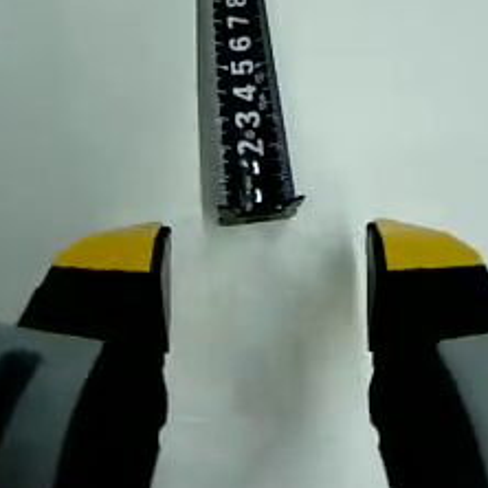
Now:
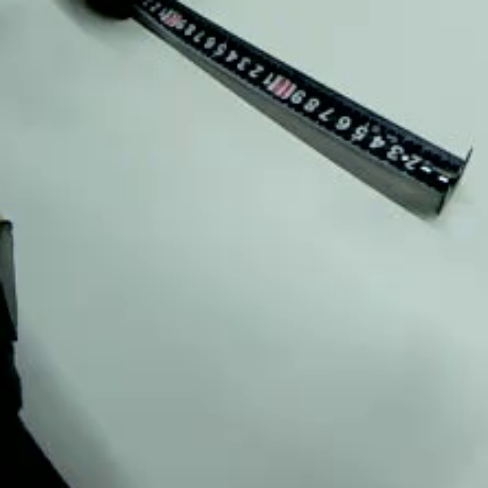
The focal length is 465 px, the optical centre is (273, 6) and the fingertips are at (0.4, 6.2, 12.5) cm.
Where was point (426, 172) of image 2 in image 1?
[250, 172]
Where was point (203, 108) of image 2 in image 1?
out of view
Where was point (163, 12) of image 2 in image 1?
out of view
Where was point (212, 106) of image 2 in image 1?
out of view
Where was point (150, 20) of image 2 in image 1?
out of view
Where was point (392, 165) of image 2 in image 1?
[224, 131]
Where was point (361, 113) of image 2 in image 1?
[264, 49]
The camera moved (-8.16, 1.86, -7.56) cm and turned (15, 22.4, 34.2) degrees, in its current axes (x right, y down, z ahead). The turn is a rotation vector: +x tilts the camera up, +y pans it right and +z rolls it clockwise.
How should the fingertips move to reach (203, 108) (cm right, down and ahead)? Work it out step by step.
Match in image 1: out of view, so can't triangulate
Depth ~ 24.6 cm
Right of the camera ~ -3.8 cm
Down from the camera ~ 5.6 cm
Offset = (right, down, depth) - fingertips = (-3.8, 5.6, 24.6) - (0.4, 6.2, 12.5) = (-4.2, -0.6, 12.1) cm
Is that point where the fingertips would close? no
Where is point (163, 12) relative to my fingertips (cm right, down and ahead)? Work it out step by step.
Match in image 1: out of view, so can't triangulate
Depth ~ 30.6 cm
Right of the camera ~ -7.4 cm
Down from the camera ~ 0.4 cm
Offset = (right, down, depth) - fingertips = (-7.4, 0.4, 30.6) - (0.4, 6.2, 12.5) = (-7.8, -5.8, 18.1) cm
Is that point where the fingertips would close? no
